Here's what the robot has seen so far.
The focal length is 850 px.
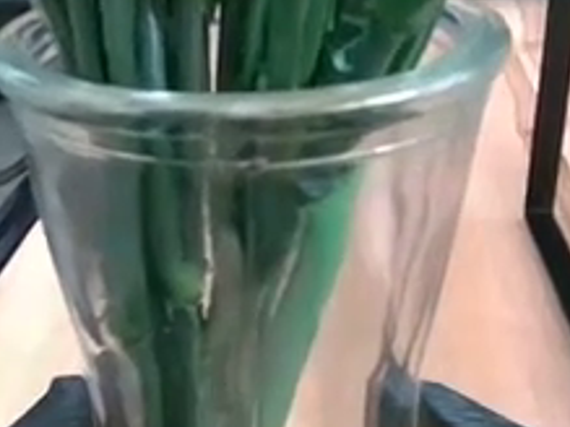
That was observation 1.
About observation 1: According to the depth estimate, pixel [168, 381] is 8.3 centimetres from the camera.
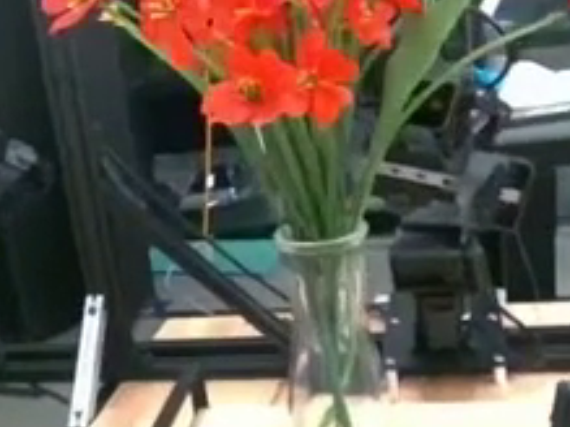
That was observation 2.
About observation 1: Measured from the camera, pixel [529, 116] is 42.9 centimetres away.
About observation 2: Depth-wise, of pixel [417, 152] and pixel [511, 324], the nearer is pixel [417, 152].
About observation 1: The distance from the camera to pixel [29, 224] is 35.5 centimetres.
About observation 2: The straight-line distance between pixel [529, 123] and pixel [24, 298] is 224.7 centimetres.
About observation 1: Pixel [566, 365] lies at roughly 25.7 centimetres from the camera.
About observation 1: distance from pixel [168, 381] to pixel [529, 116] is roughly 37.5 centimetres
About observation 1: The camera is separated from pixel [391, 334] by 8.8 centimetres.
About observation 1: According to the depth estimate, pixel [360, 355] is 8.7 centimetres from the camera.
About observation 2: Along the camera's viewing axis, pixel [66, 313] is 322.3 centimetres out.
